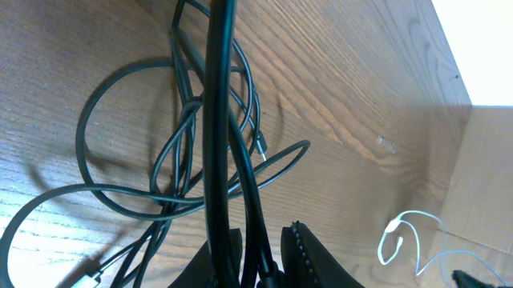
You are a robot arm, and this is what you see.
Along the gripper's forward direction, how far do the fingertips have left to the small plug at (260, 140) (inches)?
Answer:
7.0 in
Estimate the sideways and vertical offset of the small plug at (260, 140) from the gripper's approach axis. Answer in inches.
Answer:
Right: 0.1 in, then down: 1.8 in
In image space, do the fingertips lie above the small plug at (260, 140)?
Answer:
No
